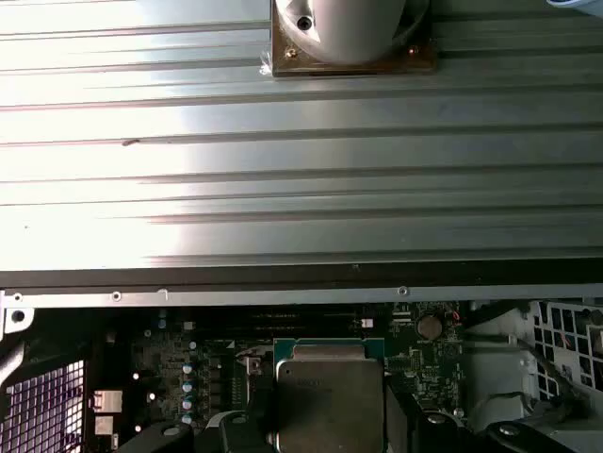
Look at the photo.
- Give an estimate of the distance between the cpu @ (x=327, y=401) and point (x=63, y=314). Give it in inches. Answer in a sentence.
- Measured point to point, the cpu @ (x=327, y=401) and point (x=63, y=314) are 6.9 in apart.
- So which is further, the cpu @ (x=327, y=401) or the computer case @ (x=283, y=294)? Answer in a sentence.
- Comparing the computer case @ (x=283, y=294) and the cpu @ (x=327, y=401), the more distant object is the computer case.
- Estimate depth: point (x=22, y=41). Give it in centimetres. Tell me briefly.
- Point (x=22, y=41) is at a depth of 38.8 cm.
